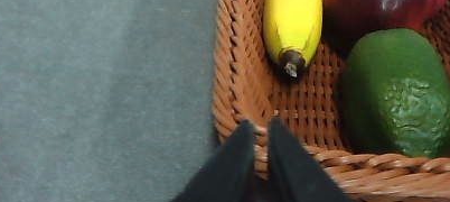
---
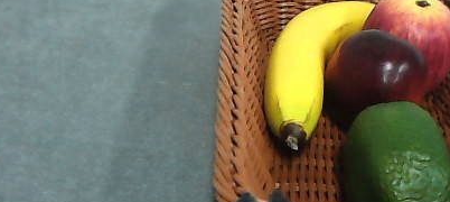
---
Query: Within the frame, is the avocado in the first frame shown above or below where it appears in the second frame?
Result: above
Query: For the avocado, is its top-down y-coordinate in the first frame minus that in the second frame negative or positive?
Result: negative
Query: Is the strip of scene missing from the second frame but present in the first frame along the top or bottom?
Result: bottom
